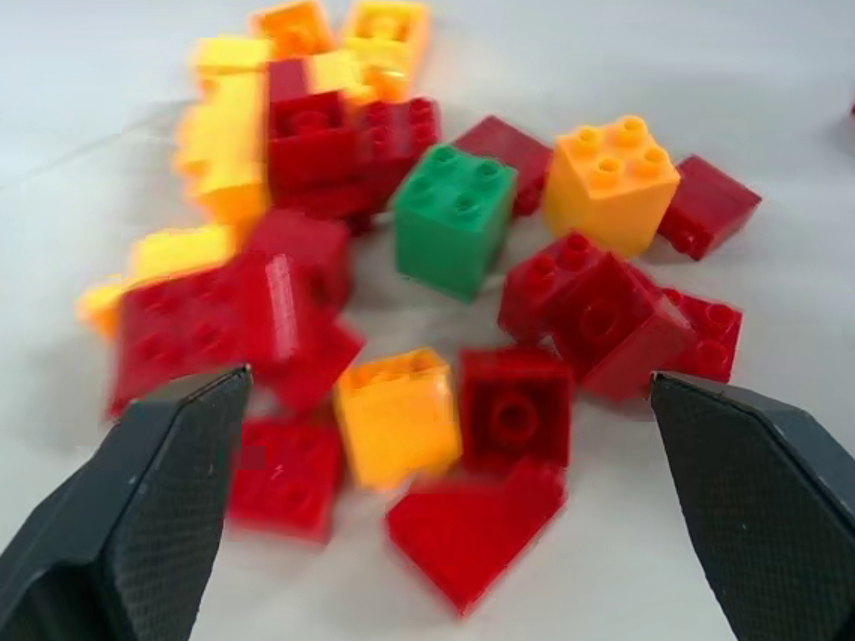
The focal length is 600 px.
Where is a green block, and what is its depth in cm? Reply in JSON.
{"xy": [453, 213], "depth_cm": 18.0}
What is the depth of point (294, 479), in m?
0.159
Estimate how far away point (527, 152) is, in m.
0.222
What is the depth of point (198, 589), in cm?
7.7
